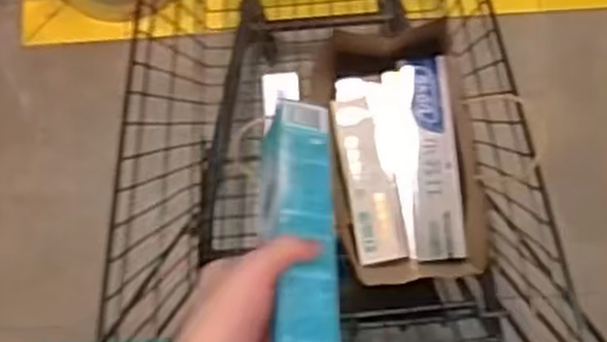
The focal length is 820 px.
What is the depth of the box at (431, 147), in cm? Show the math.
Edge pixels: (427, 59), (439, 261)
Physical span ≈ 23.8 cm
Span in pixels = √((439 − 427)² + (261 − 59)²) = 202 px
Depth = focal length × physical span ÷ span in pixels = 820 × 23.8 ÷ 202 = 96.6 cm
